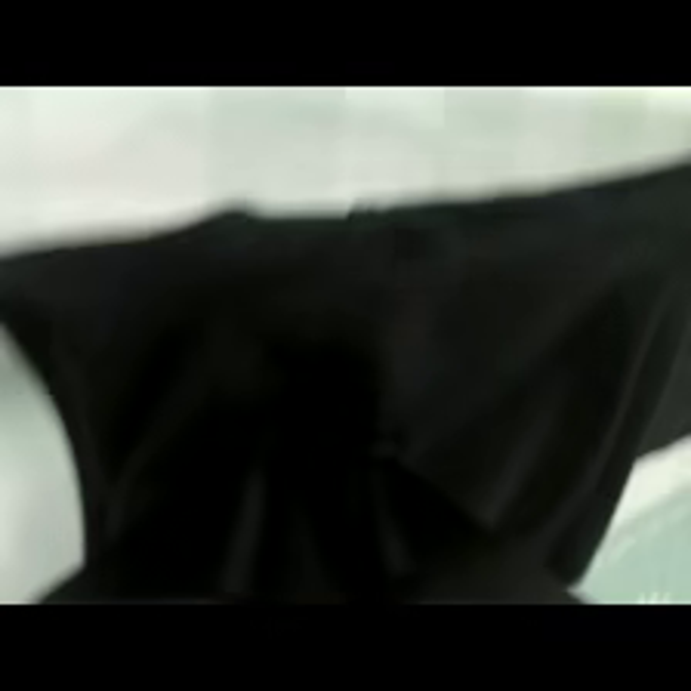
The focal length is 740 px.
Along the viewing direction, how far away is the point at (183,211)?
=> About 18 centimeters
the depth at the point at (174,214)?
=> About 18 centimeters
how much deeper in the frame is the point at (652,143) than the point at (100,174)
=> About 15 centimeters
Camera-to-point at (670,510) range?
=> About 45 centimeters
